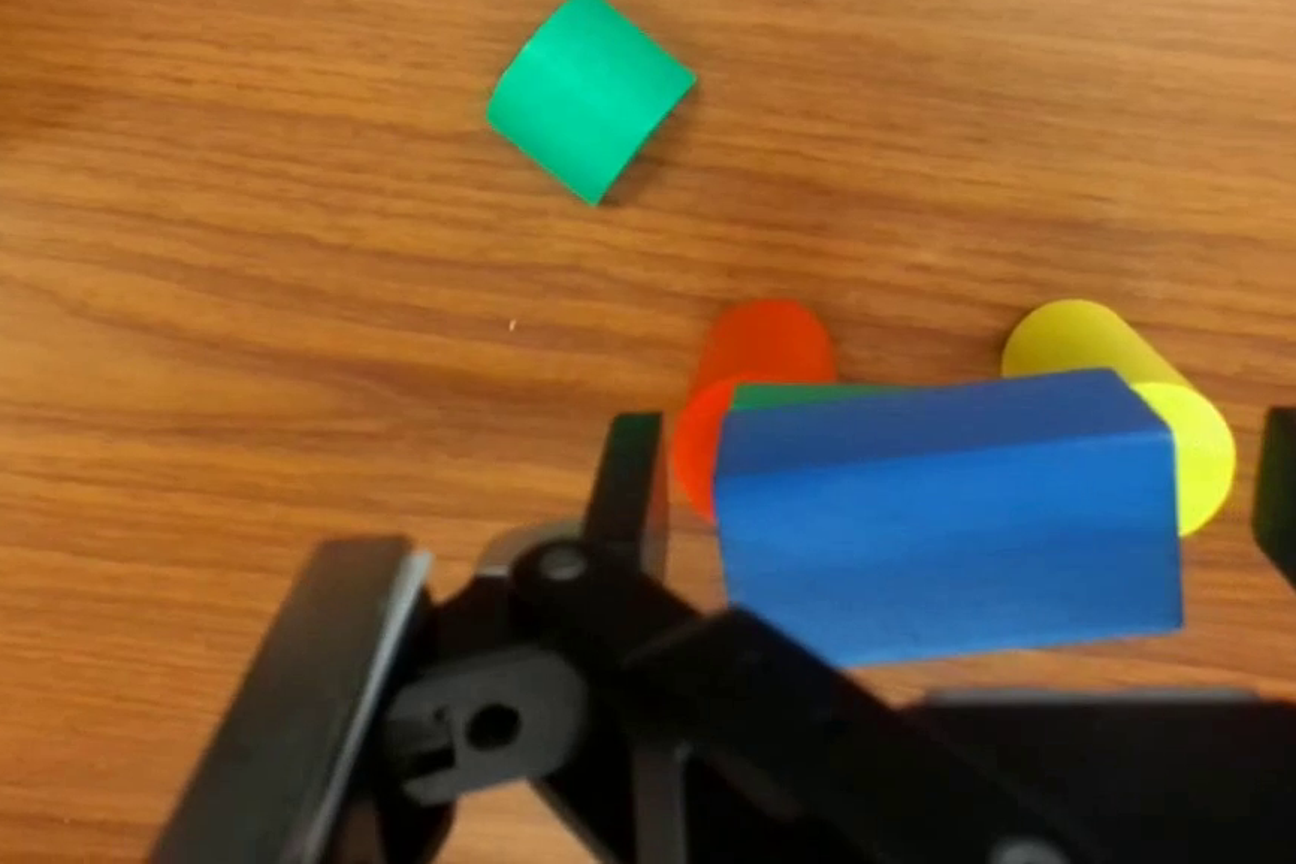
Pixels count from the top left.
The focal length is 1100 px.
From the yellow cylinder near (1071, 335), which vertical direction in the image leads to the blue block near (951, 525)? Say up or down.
Down.
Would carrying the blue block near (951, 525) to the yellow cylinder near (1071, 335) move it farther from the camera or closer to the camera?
Farther.
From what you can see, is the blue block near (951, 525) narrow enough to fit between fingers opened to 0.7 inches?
No.
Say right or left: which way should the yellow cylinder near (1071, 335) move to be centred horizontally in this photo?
Left.
